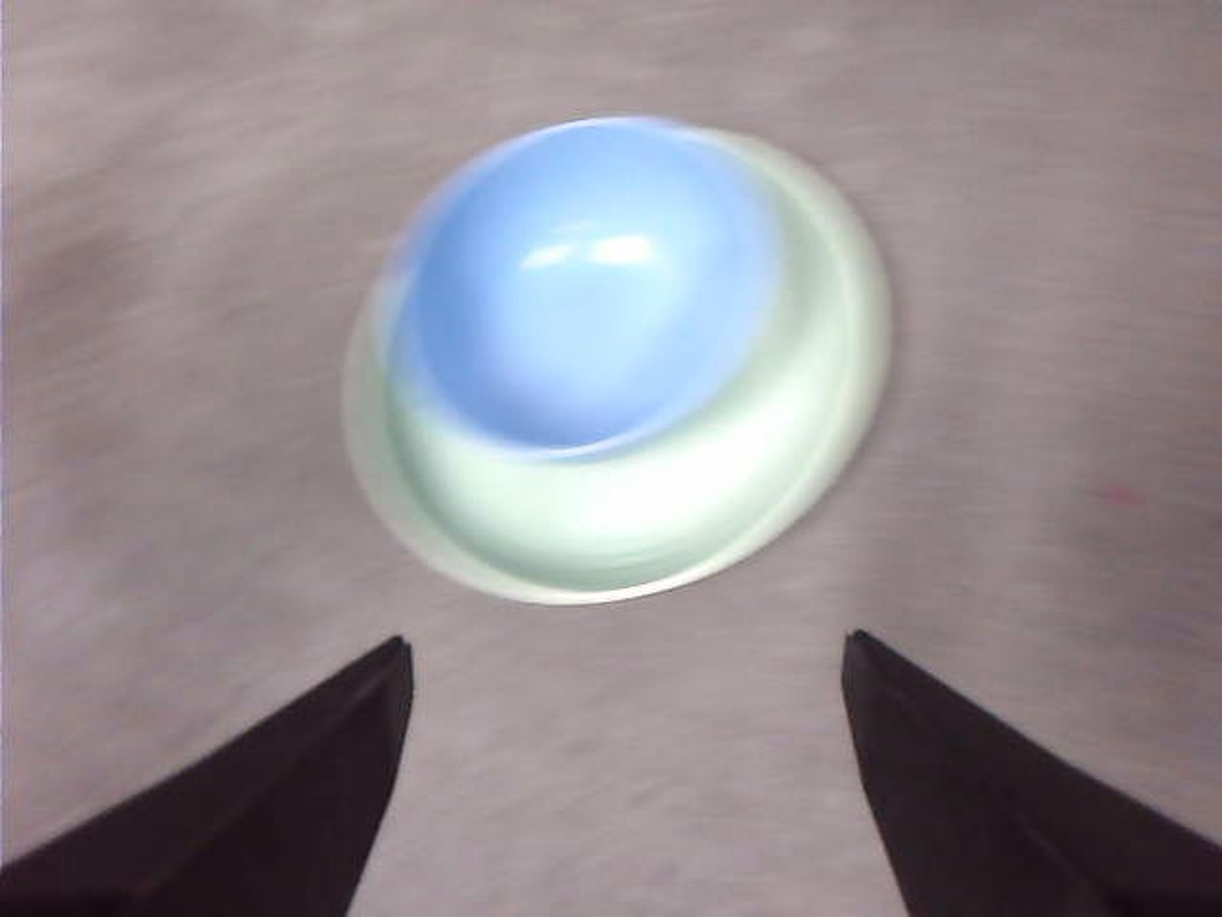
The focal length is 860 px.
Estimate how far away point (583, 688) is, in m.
0.312
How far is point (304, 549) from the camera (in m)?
0.350
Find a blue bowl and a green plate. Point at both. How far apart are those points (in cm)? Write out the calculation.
Blue bowl: pixel (581, 283), depth: about 37.1 cm
Green plate: pixel (632, 507), depth: about 32.9 cm
Difference across the image: about 9.7 cm
Depth difference = 37.1 - 32.9 = 4.2 cm
Total distance = sqrt(difference across the image^2 + depth difference^2) = sqrt(9.7^2 + 4.2^2) = 10.6 cm
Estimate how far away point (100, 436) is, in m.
0.384
